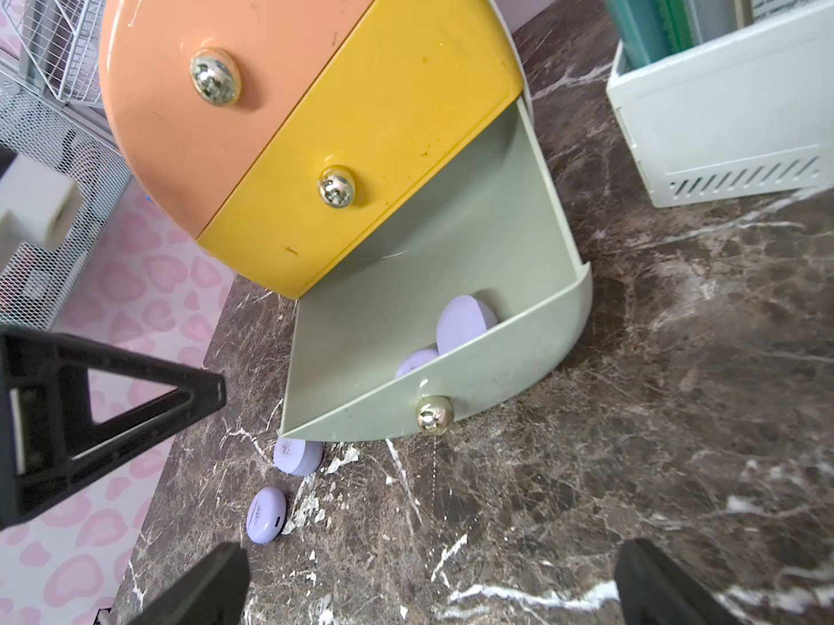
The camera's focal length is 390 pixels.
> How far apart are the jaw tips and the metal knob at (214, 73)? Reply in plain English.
Distance is 21.4 centimetres.
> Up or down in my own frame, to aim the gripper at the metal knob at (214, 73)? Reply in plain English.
Go up.
